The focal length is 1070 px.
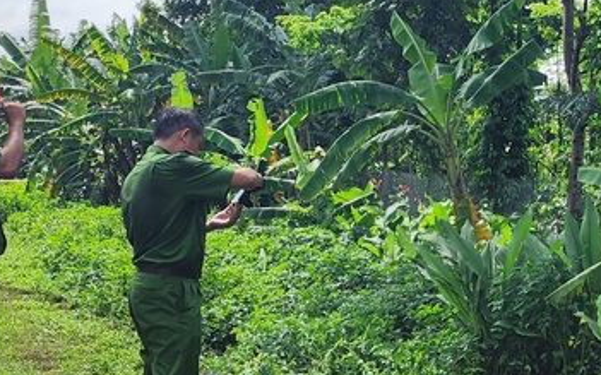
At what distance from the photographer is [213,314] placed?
9.87m

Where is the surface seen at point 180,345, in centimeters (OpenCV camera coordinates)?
(-63, 84, 574)

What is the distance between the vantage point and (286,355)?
27.4 ft

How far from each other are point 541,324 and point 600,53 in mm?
6861

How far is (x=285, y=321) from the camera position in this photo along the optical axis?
883cm

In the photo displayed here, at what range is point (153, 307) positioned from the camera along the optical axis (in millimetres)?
5780

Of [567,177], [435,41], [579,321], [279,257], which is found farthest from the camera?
[435,41]

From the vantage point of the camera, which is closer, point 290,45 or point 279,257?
point 279,257

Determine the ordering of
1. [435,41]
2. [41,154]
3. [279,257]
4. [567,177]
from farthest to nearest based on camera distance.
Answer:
1. [41,154]
2. [435,41]
3. [567,177]
4. [279,257]

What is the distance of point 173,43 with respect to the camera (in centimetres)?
2051

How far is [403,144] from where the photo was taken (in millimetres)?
17970

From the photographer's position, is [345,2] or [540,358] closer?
[540,358]

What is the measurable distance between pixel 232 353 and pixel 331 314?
35.0 inches

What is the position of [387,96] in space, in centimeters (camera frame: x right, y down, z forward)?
(90, -94, 1108)

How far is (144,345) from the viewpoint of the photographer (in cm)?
598

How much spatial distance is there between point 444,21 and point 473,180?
3425 mm

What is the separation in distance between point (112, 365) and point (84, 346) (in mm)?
786

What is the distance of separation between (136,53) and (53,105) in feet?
7.51

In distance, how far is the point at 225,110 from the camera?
17.9 m

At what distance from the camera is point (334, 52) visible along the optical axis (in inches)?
703

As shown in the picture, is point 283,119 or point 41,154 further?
point 41,154

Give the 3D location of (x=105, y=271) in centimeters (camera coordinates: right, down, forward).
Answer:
(-214, 93, 1207)

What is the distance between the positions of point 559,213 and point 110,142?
8.84m
